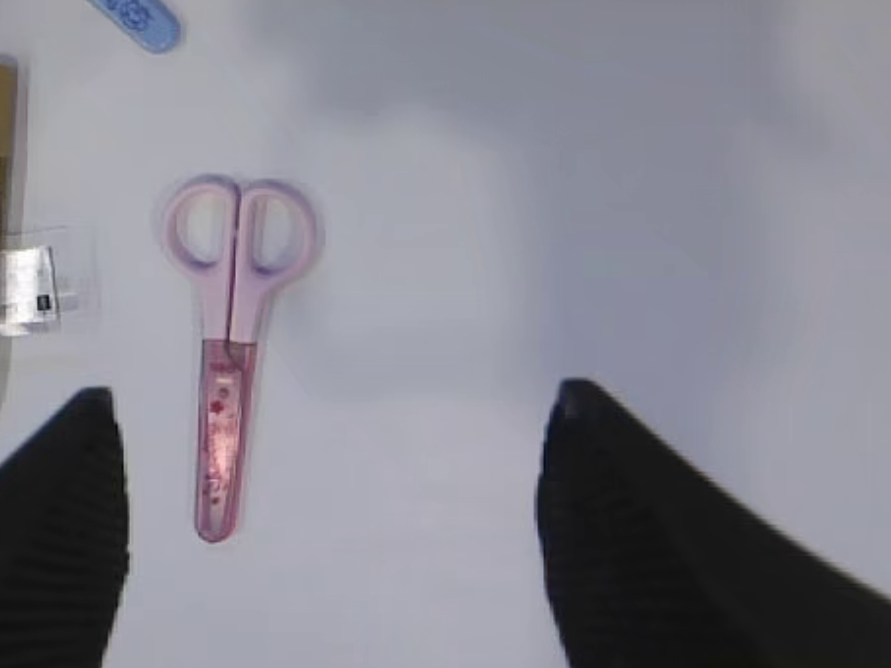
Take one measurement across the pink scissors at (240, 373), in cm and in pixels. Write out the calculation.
Actual size ≈ 10.8 cm
Opposite edges: (240, 187), (240, 500)
Size in the image = 500 − 187 = 313 px
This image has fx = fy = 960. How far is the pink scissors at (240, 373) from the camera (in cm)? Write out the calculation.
Distance = focal length × actual size / size in the image = 960 × 10.8 / 313 = 33.1 cm
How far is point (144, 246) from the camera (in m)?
0.338
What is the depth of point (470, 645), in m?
0.323
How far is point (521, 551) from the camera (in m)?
0.320
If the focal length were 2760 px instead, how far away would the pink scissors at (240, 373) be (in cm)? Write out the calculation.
Distance = focal length × actual size / size in the image = 2760 × 10.8 / 313 = 95.2 cm
